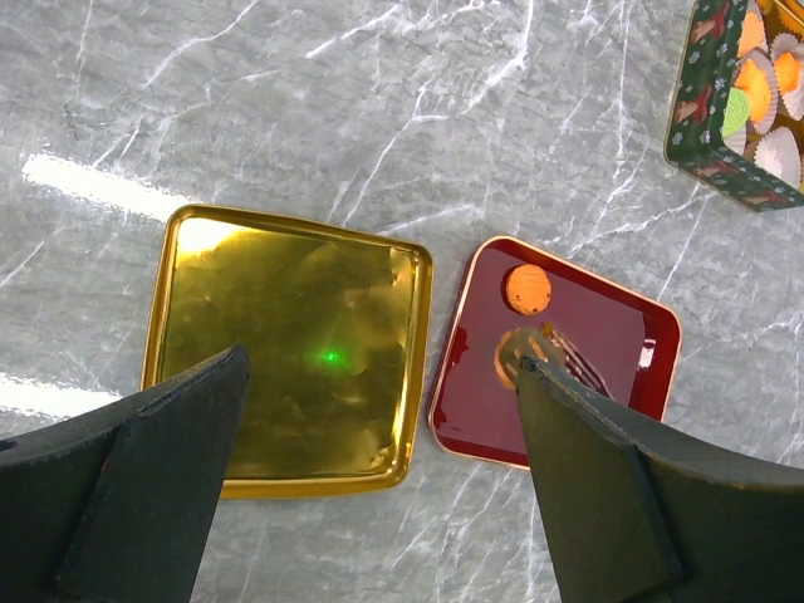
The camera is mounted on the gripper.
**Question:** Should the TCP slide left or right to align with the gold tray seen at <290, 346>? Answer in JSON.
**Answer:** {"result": "left"}

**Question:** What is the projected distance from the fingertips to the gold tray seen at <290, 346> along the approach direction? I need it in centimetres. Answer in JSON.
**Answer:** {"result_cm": 10.4}

